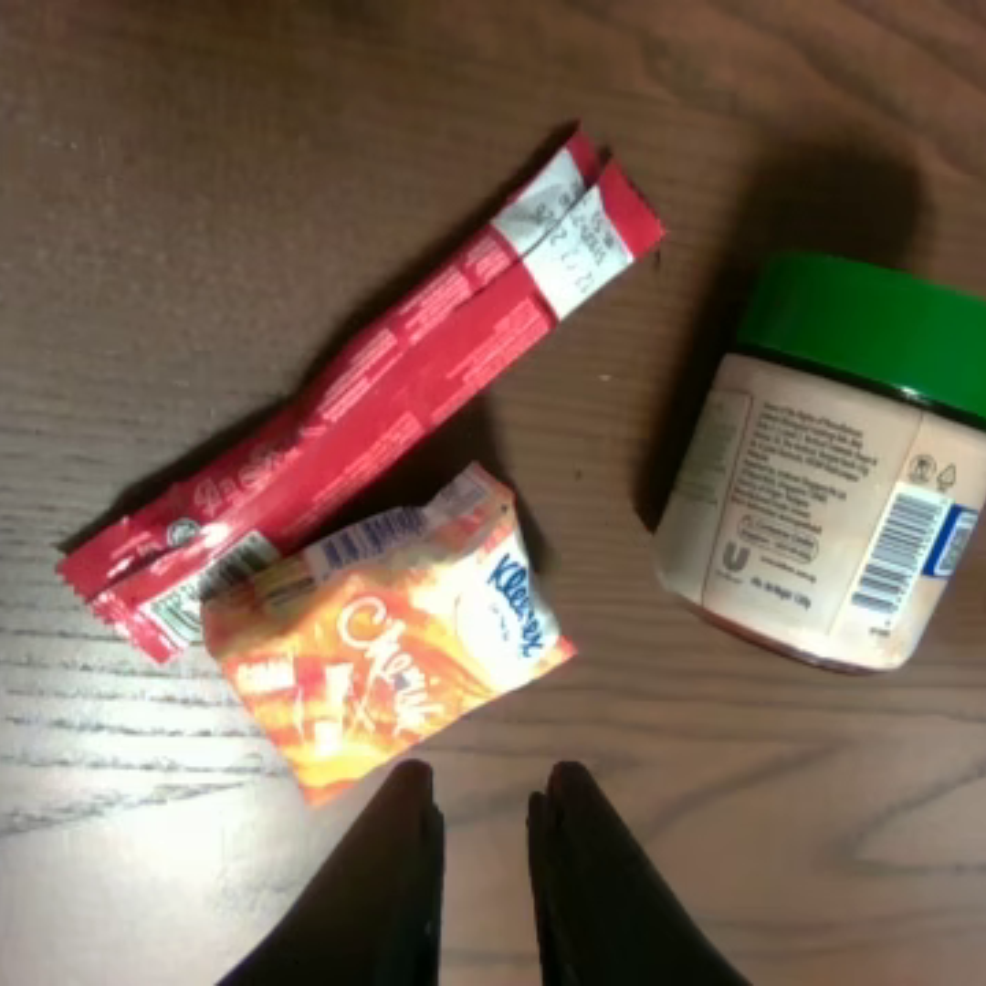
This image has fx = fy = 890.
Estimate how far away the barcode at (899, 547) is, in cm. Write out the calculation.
Physical size ≈ 2.7 cm
Edge pixels: (871, 610), (925, 494)
Size in pixels = sqrt((925 - 871)^2 + (610 - 494)^2) = 128 px
Distance = focal length * physical size / size in pixels = 890 * 2.7 / 128 = 18.8 cm
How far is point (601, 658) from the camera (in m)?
0.256
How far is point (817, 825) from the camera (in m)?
0.311
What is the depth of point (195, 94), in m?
0.177
